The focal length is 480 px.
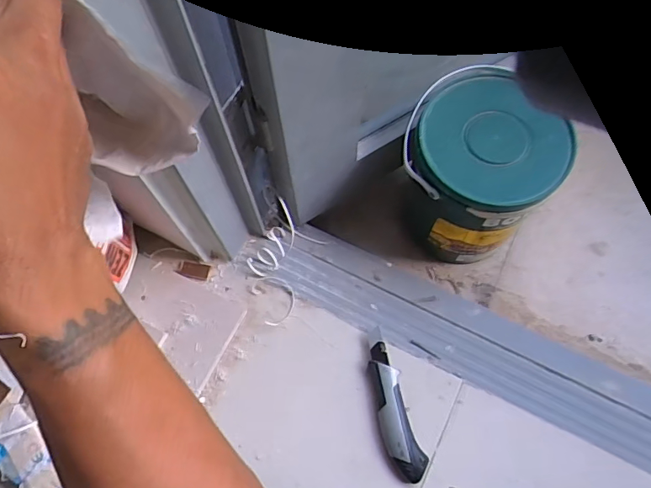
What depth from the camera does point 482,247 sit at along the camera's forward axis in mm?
639

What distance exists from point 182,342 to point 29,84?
0.44m

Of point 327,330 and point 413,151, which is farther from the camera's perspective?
point 327,330

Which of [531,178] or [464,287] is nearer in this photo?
[531,178]

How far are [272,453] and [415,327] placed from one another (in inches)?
9.02

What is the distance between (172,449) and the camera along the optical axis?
9.01 inches

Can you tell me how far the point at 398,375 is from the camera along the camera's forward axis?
0.57 metres

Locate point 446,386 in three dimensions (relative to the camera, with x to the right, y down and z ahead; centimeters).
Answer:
(14.5, 17.1, 57.7)

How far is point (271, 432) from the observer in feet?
1.89

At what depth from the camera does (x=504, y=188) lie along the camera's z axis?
514mm

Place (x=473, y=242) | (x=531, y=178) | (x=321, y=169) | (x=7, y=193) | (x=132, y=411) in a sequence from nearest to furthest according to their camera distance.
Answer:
(x=7, y=193) → (x=132, y=411) → (x=531, y=178) → (x=321, y=169) → (x=473, y=242)

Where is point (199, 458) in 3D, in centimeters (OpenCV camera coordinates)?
(-6.2, 10.6, 23.8)

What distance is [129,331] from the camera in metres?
0.23

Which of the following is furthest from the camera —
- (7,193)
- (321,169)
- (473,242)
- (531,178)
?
(473,242)

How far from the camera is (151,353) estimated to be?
0.788 ft

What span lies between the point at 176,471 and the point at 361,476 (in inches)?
14.77

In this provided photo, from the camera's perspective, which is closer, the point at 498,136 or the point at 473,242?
the point at 498,136

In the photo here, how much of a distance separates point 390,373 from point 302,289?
15.3 centimetres

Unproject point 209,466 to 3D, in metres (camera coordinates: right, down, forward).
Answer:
(-0.057, 0.110, 0.239)

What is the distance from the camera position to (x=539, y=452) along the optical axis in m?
0.56

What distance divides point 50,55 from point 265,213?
464mm

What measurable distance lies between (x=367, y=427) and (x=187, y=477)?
0.36 m

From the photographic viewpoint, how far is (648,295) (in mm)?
669
